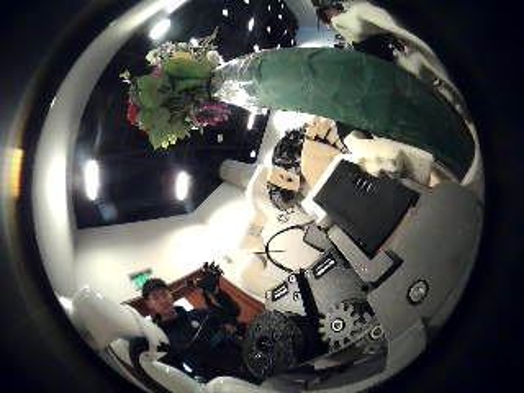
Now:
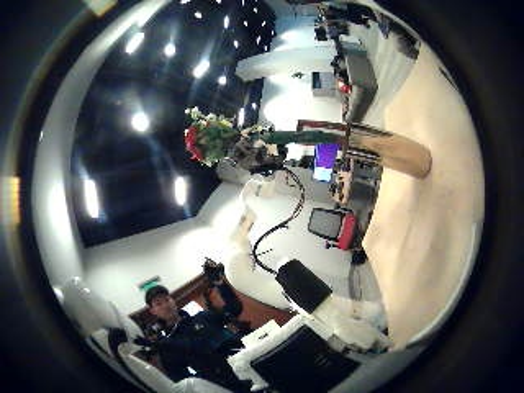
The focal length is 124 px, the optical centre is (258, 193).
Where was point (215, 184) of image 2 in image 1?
[216, 183]
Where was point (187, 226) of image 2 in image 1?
[185, 221]
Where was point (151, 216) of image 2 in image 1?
[149, 207]
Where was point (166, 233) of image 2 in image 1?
[163, 225]
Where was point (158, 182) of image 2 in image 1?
[159, 174]
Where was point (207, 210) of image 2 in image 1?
[205, 208]
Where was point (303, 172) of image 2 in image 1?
hidden
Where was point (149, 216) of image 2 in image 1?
[147, 207]
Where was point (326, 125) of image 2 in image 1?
hidden
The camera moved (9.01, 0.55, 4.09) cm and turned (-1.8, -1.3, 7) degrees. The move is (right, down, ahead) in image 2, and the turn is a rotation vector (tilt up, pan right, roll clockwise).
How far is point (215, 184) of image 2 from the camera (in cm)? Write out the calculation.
Same point in image 1: (216, 183)
Lens distortion: small
Corrected for the turn = (216, 183) rotated by (1.8, 1.3, -7) degrees = (218, 184)
Parallax in x = 218 - 215 = 3 px, too small to triangulate
Estimated depth ≈ 388.4 cm
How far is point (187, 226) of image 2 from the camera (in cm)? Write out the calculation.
Same point in image 1: (185, 221)
Lens distortion: too large to triangulate
Estimated depth ≈ 259.0 cm
